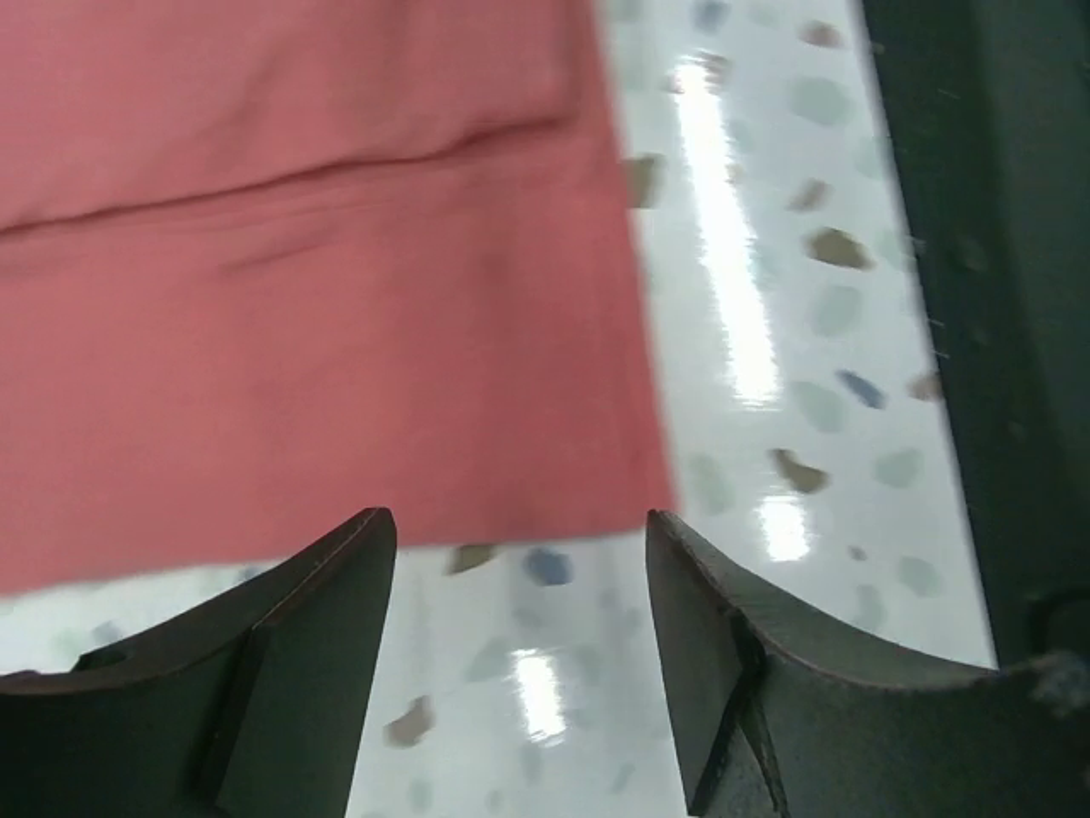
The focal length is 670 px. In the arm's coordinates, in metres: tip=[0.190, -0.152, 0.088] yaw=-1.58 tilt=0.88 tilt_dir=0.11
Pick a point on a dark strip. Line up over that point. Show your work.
Dark strip: pixel (980, 307)
Going straight down, the gripper lands at: (560, 495)
Offset right in the picture ≈ 0.133 m
Offset up in the picture ≈ 0.061 m
Picture right, in the arm's axes = (cos(yaw), sin(yaw)) = (cos(-1.58), sin(-1.58)) = (-0.009, -1.000)
Picture up, in the arm's axes = (-sin(yaw), cos(yaw)) = (1.000, -0.009)
Move = offset right × picture right + offset up × picture up = 0.133 × (-0.009, -1.000) + 0.061 × (1.000, -0.009) = (0.060, -0.134) m
New position = tip + move = (0.190, -0.152) + (0.060, -0.134) = (0.250, -0.286) m
Length of the move = √(0.060² + (-0.134)²) = 0.147 m
Lined up already (within 0.02 m)? 0.147 ≥ 0.02, so no
